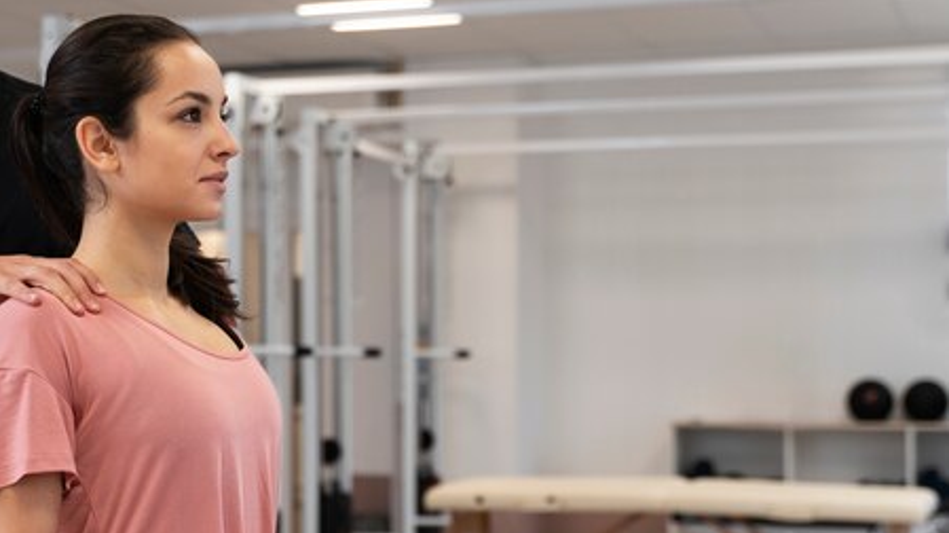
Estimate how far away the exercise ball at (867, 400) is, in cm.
773.0
